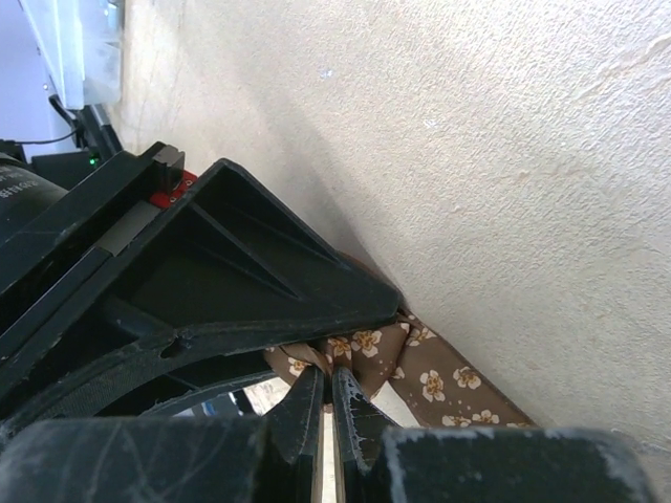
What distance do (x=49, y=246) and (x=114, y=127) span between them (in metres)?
0.381

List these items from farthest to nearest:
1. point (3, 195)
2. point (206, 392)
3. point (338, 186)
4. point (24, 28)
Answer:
1. point (24, 28)
2. point (338, 186)
3. point (206, 392)
4. point (3, 195)

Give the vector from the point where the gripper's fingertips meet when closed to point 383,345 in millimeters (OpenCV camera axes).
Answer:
(19, -5, 15)

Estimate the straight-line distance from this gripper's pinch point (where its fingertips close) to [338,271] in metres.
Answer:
0.035

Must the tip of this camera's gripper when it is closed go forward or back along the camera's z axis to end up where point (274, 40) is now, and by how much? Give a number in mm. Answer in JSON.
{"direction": "forward", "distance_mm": 51}

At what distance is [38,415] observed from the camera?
0.097 meters

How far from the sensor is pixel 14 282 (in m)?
0.109

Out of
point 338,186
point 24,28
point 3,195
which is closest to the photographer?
point 3,195

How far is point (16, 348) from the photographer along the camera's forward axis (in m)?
0.101

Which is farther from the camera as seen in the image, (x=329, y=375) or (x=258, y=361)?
(x=258, y=361)

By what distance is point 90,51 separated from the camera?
1.150 ft

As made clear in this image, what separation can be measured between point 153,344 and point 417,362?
0.088 metres

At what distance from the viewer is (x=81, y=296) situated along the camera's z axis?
0.112m

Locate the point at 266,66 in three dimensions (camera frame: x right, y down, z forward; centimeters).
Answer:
(-3.1, -8.3, 20.5)

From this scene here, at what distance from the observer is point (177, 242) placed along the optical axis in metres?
0.140

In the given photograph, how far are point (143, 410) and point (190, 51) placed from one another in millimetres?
208

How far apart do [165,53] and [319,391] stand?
26.9 cm

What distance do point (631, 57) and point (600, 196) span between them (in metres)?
0.030

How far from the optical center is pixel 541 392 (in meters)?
0.132

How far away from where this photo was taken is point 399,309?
0.565 ft

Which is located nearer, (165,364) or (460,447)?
(460,447)

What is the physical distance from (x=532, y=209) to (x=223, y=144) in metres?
0.187

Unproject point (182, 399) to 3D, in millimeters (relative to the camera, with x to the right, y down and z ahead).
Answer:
(-52, 51, 154)

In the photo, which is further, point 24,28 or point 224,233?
point 24,28

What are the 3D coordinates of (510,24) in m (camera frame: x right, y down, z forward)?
(0.044, -0.057, 0.114)

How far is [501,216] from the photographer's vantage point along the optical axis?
0.128 meters

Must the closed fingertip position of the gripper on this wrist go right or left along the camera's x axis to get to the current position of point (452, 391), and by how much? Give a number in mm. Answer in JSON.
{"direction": "right", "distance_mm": 41}
